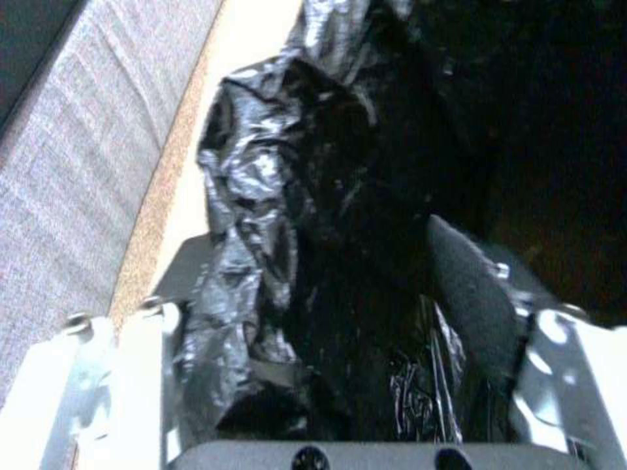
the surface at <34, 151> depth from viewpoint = 11.8in
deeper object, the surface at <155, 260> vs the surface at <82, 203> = the surface at <155, 260>
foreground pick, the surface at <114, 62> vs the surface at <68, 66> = the surface at <68, 66>
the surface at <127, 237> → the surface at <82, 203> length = 3.1in
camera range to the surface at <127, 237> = 16.9in
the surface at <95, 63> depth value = 14.5in
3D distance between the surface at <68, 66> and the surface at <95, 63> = 1.4in
